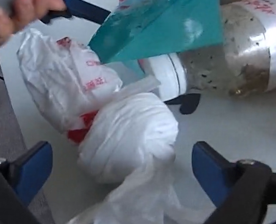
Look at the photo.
The spot at pixel [61, 109] is more remote from the camera than the knotted white plastic bag at [126, 139] by 1.0 inches.
The spot at pixel [53, 0] is more remote from the camera than the teal scrap at [158, 26] by 1.9 inches.
The spot at pixel [261, 99] is more remote from the camera than the spot at pixel [87, 200] by 1.6 inches.
In this image, the spot at pixel [19, 3] is behind the spot at pixel [47, 101] by roughly 2.1 inches.
